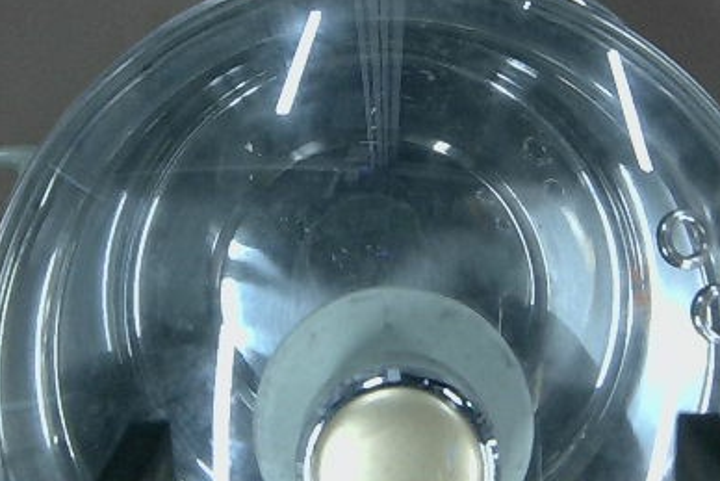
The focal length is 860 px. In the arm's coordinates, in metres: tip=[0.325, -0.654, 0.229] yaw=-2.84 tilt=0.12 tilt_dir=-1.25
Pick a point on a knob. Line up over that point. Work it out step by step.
Knob: pixel (398, 470)
Spot straight below the gripper: (411, 399)
Error right in the image ≈ -0.003 m
Error up in the image ≈ -0.016 m
Image right, in the arm's axes = (cos(yaw), sin(yaw)) = (cos(-2.84), sin(-2.84)) = (-0.955, -0.297)
Image up, in the arm's axes = (-sin(yaw), cos(yaw)) = (0.297, -0.955)
Move = error right · image right + error up · image up = -0.003 · (-0.955, -0.297) + (-0.016) · (0.297, -0.955) = (-0.002, 0.016) m
Target = tip + move = (0.325, -0.654) + (-0.002, 0.016) = (0.323, -0.638) m
Distance to move = √((-0.002)² + 0.016²) = 0.016 m
Lined up already (within 0.02 m)? 0.016 < 0.02, so yes
